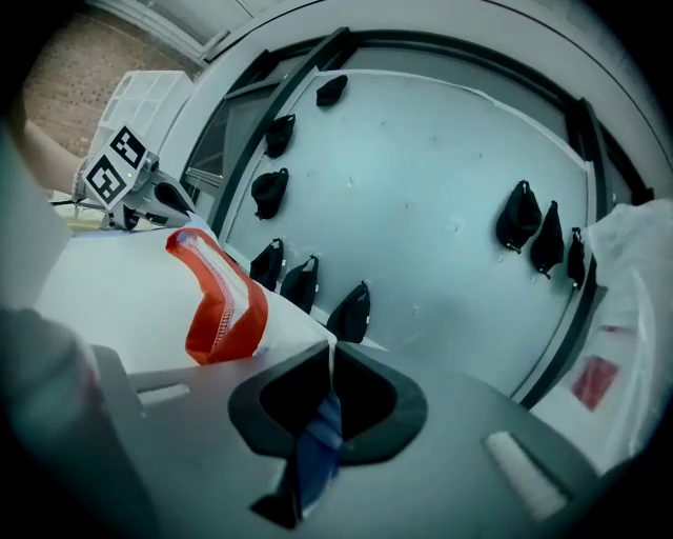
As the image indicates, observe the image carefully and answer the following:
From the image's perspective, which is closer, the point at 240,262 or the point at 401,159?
the point at 401,159

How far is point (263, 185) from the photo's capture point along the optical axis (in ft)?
1.953

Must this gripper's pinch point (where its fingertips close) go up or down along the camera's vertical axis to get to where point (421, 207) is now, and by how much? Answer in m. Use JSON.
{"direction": "up", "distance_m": 0.235}

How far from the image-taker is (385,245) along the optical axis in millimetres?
515

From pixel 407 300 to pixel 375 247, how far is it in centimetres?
20.5

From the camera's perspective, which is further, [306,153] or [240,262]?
[240,262]

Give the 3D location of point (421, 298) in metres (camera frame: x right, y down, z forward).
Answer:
(0.292, 0.114, 0.471)

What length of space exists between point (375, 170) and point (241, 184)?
683 millimetres

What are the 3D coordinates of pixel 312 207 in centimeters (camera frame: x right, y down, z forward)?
(-7.4, -22.1, 61.6)

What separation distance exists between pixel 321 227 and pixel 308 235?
60 mm

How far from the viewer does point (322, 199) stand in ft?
1.969

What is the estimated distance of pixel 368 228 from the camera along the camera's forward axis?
21.07 inches

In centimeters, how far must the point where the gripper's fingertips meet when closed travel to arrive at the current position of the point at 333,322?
43.6

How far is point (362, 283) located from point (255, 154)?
84.3 cm

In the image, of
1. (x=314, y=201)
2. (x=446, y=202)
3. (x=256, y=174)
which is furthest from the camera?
(x=256, y=174)

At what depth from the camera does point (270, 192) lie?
0.610 m

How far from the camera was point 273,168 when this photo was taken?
2.306 ft

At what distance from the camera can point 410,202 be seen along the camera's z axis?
482mm

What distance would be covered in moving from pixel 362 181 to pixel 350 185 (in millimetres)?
45

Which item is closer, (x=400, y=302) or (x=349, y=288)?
(x=400, y=302)

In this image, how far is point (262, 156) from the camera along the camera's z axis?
2.406 feet

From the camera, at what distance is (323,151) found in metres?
0.602

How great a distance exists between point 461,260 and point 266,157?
988mm

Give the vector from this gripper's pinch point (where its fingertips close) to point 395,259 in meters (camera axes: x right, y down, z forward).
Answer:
(0.220, -0.065, 0.396)

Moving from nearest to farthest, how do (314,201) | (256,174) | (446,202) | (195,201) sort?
1. (446,202)
2. (314,201)
3. (256,174)
4. (195,201)

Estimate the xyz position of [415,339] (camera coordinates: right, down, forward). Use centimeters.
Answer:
(28.7, 25.8, 47.3)

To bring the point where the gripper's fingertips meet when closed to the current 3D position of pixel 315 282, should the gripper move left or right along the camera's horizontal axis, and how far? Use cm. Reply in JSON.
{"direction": "left", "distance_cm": 4.9}
